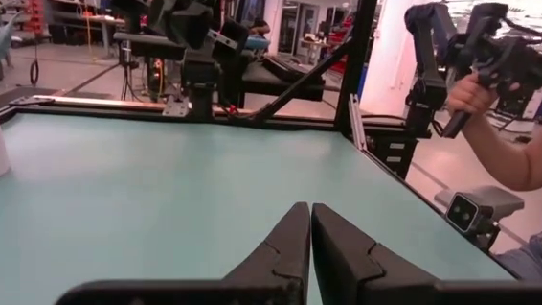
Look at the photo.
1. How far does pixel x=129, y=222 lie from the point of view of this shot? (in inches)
I'd estimate 15.5 inches.
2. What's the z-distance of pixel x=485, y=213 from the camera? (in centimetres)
Close to 41.6 centimetres.
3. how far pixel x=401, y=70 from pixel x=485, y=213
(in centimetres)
roughly 351.5 centimetres
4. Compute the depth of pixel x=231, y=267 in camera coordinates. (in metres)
0.340 metres from the camera.
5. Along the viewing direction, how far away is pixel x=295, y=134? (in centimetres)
Around 75.4 centimetres.
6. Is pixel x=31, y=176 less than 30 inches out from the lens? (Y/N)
Y
